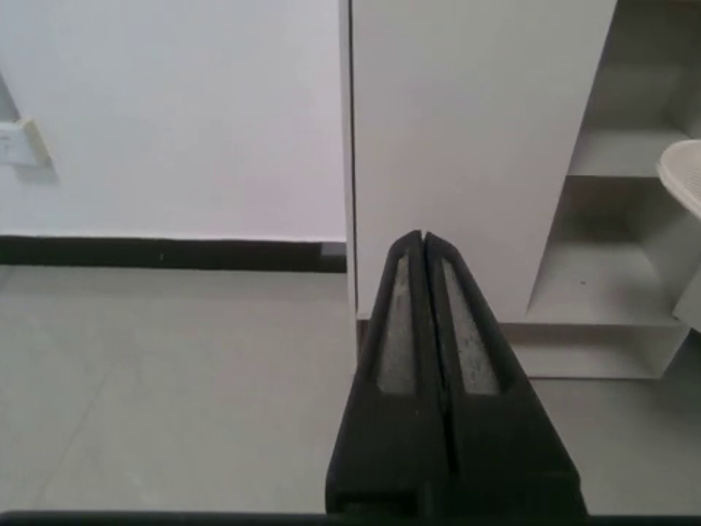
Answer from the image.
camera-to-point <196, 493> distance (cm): 60.8
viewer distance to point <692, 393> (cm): 69.8
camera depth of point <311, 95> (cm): 70.9
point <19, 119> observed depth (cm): 75.6
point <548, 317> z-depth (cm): 63.4
